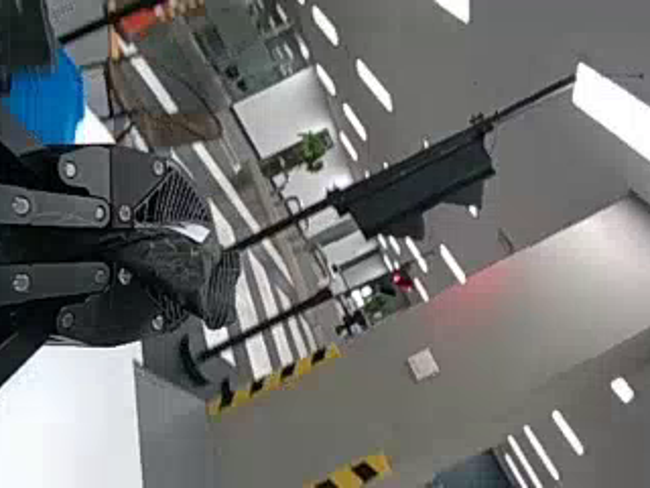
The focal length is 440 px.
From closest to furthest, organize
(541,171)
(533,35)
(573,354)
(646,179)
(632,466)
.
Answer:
(573,354), (646,179), (533,35), (541,171), (632,466)

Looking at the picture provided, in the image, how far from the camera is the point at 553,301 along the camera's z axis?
2208 mm

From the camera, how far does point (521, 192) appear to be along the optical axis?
374.9 centimetres

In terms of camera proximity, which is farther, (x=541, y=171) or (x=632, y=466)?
(x=632, y=466)

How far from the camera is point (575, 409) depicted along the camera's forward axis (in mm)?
4796

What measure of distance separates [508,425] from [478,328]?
588 mm

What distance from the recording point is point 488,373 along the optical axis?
2117mm

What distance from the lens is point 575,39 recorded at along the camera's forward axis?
2.379 meters

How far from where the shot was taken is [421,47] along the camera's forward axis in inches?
177.74

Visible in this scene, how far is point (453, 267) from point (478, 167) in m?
5.046

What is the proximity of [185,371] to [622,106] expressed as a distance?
8.828 ft

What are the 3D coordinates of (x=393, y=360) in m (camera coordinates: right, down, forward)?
(0.361, 0.616, 2.309)

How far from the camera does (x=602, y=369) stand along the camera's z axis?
2.202 m

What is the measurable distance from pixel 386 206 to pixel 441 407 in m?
1.003

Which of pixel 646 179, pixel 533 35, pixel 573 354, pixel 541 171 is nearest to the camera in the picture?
pixel 573 354

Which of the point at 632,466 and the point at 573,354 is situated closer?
the point at 573,354

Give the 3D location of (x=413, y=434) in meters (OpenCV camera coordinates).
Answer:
(0.420, 0.901, 2.066)

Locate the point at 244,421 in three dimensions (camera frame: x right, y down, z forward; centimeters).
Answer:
(-42.4, 94.7, 237.3)

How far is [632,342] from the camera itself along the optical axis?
2048 mm

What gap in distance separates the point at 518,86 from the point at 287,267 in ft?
17.207

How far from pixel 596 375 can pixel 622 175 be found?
1.146 metres

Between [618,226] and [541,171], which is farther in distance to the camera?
[541,171]

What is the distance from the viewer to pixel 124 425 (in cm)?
48.4
